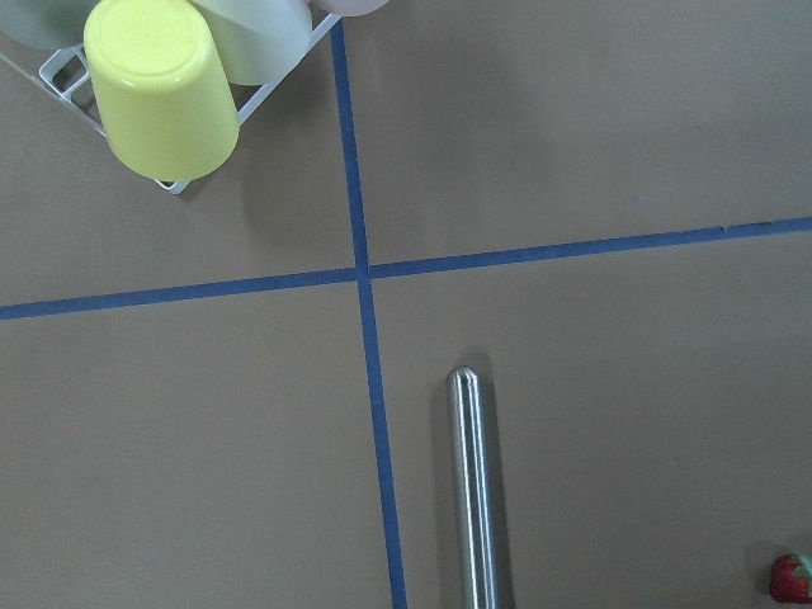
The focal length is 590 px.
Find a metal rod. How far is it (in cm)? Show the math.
Location: (475, 523)
Edges: (456, 489), (487, 487)
Apparent span = √((487 - 456)² + (489 - 487)²) = 31 px
Actual span ≈ 2.1 cm
Depth = focal length × actual span / apparent span = 590 × 2.1 / 31 = 40.0 cm
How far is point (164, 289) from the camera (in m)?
0.42
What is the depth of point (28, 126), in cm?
42.8
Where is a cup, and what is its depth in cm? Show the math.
Location: (168, 111)
Edges: (97, 103), (222, 70)
Apparent span = √((222 - 97)² + (103 - 70)²) = 129 px
Actual span ≈ 6.4 cm
Depth = focal length × actual span / apparent span = 590 × 6.4 / 129 = 29.3 cm
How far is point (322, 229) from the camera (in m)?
0.43
